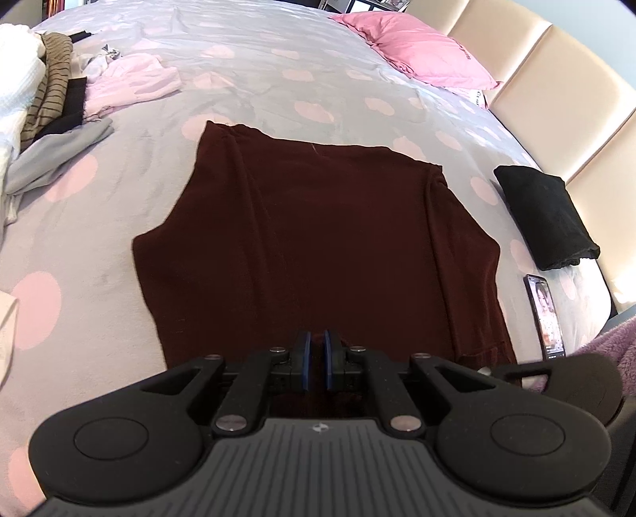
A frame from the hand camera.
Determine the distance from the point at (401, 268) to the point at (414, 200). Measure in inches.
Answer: 4.5
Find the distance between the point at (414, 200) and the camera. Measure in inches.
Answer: 14.3
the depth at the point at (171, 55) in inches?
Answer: 16.3
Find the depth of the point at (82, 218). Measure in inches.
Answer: 8.2
